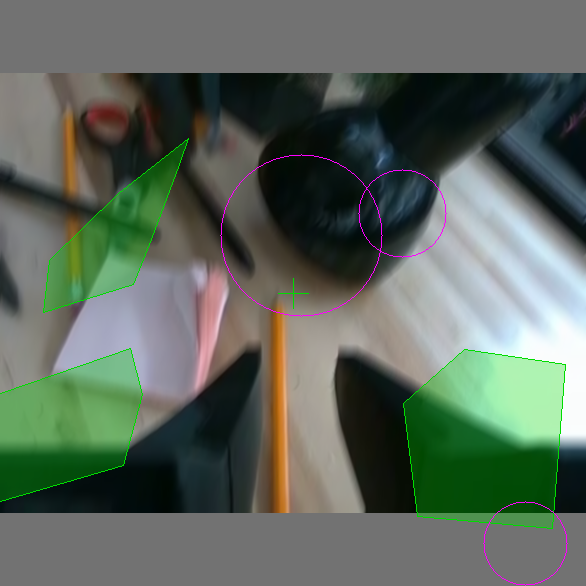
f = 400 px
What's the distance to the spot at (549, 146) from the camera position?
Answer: About 249.0 cm
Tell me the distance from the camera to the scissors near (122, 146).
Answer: About 28.2 cm
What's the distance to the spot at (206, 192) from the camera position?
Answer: About 28.1 cm
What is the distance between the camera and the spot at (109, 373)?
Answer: About 19.5 cm
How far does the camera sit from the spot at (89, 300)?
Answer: About 21.3 cm
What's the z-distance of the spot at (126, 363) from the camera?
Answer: About 20.0 cm
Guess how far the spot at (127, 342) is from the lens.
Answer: About 20.6 cm
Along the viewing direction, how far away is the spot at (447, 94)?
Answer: About 19.6 cm
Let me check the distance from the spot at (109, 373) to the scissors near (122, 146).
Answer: About 17.5 cm
